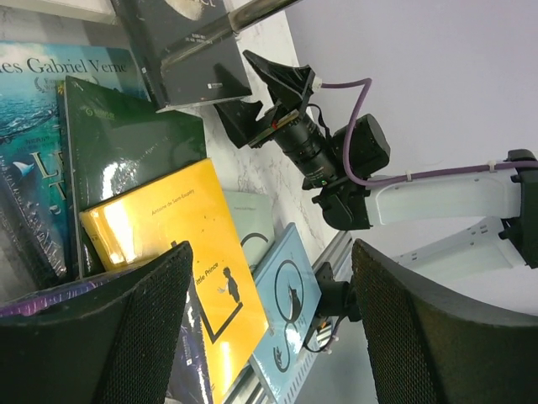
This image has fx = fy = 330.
1. Is the blue book at [287, 284] sitting left or right of the dark green book at [120, 145] in the photo?
A) left B) right
B
2. Looking from the gripper camera, is the teal book at [32, 67] or the yellow book at [133, 227] the one farther from the fingertips?
A) the teal book B) the yellow book
A
3. When the blue book at [287, 284] is moved over to the teal book at [32, 67], does it end up farther from the camera or closer to it?
A) closer B) farther
A
